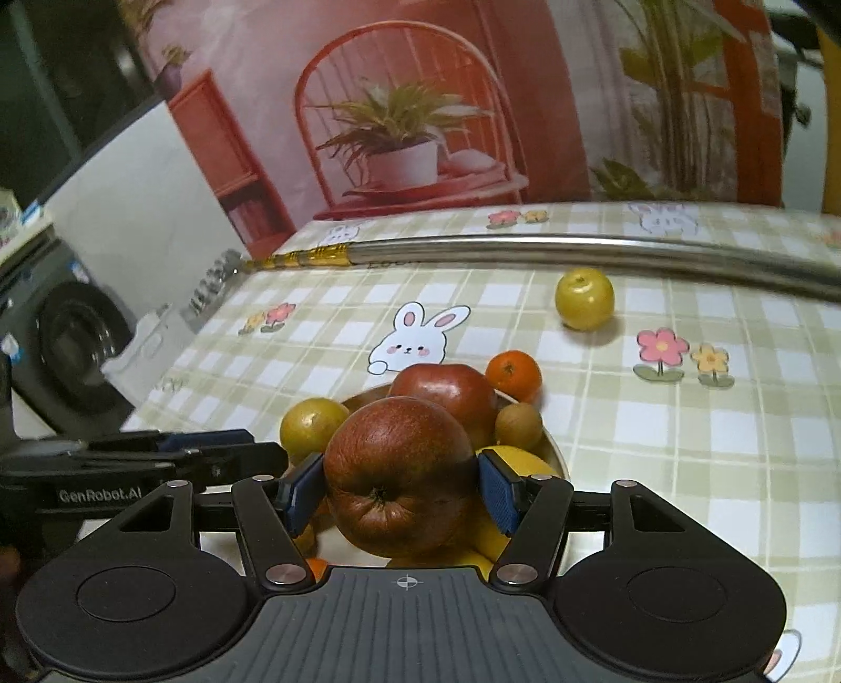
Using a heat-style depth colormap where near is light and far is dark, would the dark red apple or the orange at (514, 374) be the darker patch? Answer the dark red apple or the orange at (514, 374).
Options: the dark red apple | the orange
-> the orange
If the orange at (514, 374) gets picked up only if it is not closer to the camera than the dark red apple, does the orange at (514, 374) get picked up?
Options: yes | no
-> yes
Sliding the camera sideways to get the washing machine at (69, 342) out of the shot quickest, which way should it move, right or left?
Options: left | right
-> right
